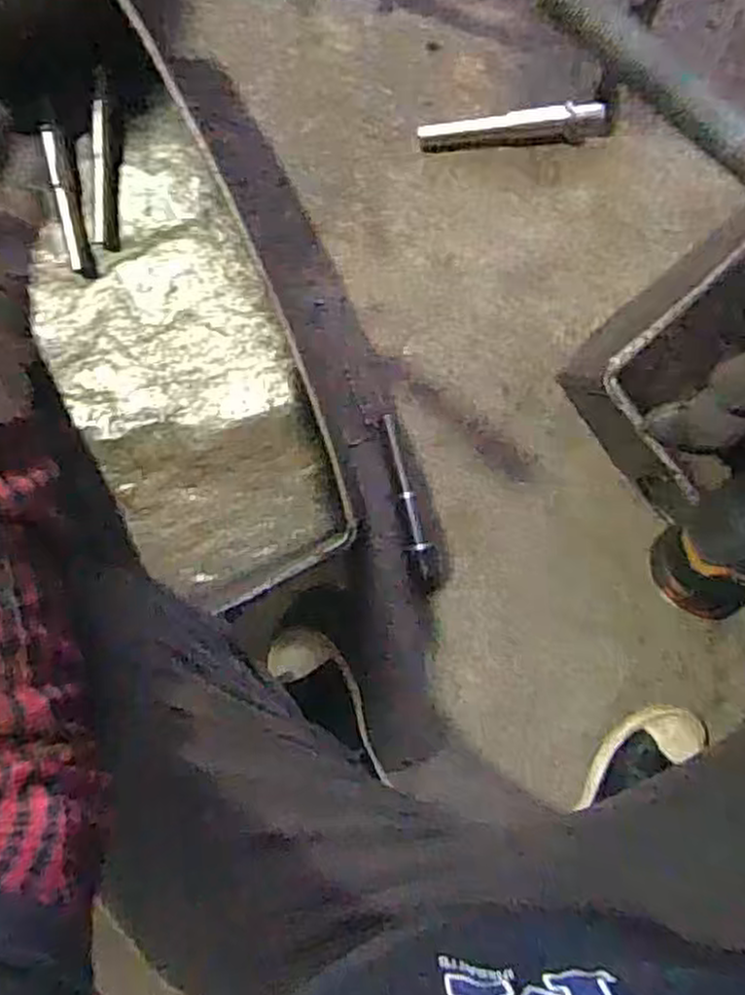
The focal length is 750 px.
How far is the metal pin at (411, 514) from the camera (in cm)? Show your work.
Edges: (382, 419), (437, 590)
True span ≈ 19.4 cm
Span in the image = √((437 - 382)² + (590 - 419)²) = 180 px
Distance from the camera = focal length × true span / span in the image = 750 × 19.4 / 180 = 80.8 cm
